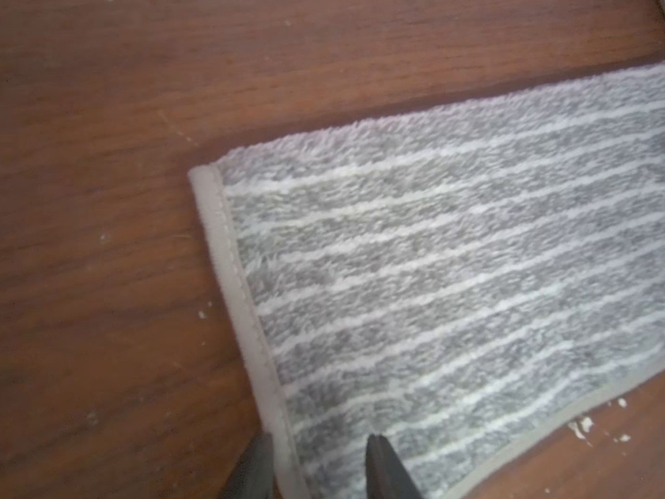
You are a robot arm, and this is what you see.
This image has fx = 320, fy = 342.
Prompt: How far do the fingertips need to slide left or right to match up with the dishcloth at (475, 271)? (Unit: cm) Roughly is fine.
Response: right: 6 cm

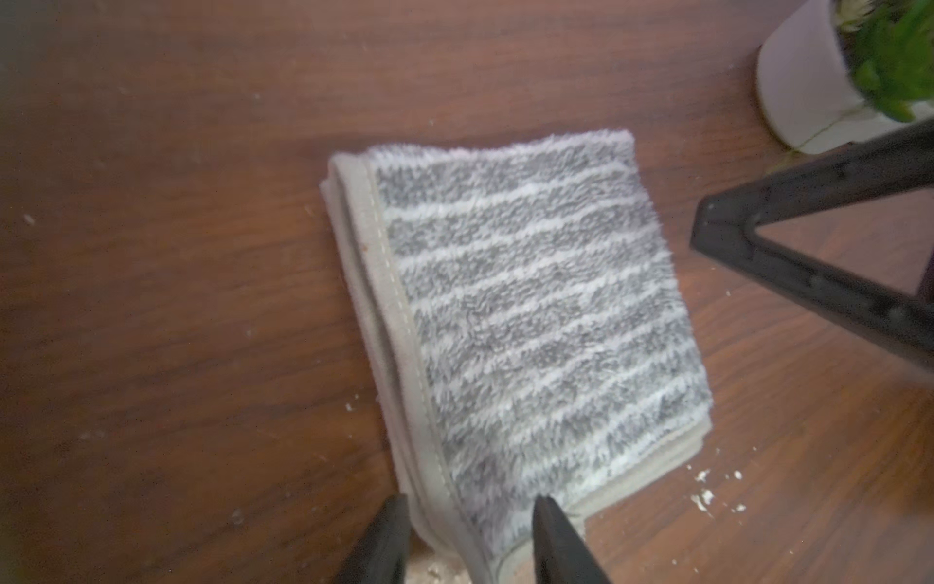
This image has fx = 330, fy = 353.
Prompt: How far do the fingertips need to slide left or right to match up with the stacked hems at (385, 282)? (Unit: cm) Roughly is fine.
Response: left: 3 cm

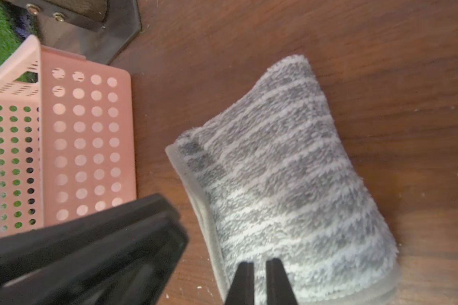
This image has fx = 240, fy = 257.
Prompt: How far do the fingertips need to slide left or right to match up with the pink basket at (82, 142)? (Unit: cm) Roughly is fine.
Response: left: 16 cm

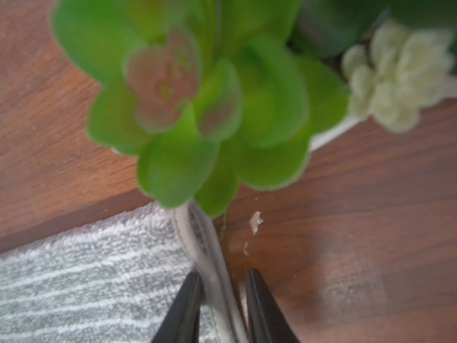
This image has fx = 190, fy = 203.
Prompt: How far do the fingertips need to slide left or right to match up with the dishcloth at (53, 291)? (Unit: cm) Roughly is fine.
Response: left: 11 cm

